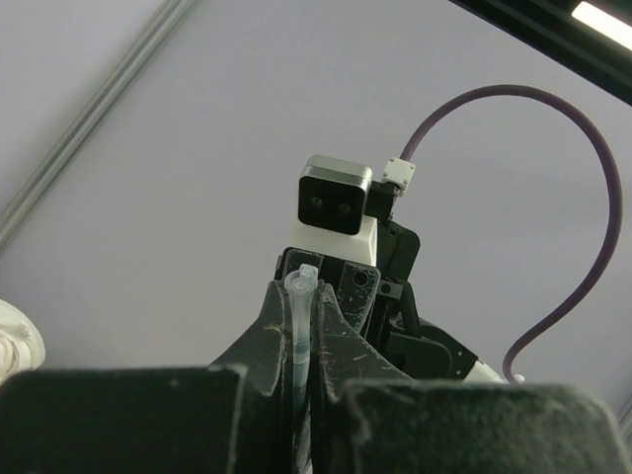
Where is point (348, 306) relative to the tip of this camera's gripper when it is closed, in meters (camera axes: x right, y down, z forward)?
(0.022, 0.020, 0.094)

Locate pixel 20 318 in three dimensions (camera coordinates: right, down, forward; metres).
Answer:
(-0.450, 0.124, 0.631)

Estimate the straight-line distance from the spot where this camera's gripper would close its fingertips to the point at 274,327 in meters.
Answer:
0.05

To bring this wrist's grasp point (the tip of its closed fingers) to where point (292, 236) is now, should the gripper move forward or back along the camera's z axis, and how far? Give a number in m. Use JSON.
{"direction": "forward", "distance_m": 0.129}

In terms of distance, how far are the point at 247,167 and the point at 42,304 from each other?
45.0 centimetres

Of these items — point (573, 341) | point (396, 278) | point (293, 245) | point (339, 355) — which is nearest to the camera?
point (339, 355)

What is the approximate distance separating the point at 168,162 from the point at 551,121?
26.59 inches

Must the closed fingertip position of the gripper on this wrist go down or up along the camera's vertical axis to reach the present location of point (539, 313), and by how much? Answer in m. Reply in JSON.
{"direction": "down", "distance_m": 0.106}

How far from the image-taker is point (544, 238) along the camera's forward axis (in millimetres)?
716

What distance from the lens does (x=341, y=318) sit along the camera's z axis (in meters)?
0.11

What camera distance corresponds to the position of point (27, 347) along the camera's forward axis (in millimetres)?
616

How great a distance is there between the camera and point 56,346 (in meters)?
0.75

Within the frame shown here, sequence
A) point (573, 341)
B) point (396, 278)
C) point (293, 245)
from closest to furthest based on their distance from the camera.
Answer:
1. point (293, 245)
2. point (396, 278)
3. point (573, 341)

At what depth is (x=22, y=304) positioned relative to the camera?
0.76 meters

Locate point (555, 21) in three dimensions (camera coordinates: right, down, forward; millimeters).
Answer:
(1176, -1062, 2110)

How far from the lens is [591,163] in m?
0.72

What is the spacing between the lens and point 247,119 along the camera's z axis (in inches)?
30.40

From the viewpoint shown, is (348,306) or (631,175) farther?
(631,175)

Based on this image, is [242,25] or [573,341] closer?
[573,341]

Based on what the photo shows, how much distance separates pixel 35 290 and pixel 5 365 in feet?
0.67

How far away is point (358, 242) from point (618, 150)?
672 millimetres

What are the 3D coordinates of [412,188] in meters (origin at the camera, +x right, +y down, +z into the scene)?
(0.165, -0.084, 0.738)

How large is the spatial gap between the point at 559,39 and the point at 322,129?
2.08 metres

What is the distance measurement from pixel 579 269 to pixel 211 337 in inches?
24.63

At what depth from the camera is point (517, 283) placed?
2.335 feet

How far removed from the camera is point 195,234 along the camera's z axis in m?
0.76

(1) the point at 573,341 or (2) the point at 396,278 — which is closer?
(2) the point at 396,278
